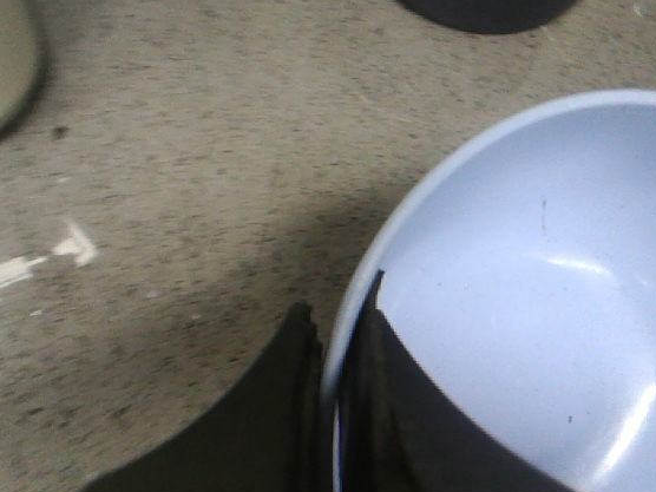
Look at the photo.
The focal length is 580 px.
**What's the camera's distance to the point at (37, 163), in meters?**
~0.263 meters

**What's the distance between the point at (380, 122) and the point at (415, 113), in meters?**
~0.020 meters

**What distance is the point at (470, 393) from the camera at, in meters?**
~0.155 meters

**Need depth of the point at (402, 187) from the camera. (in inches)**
~11.2 inches

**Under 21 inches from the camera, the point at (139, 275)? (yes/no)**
yes

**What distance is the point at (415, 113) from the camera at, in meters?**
~0.299 meters

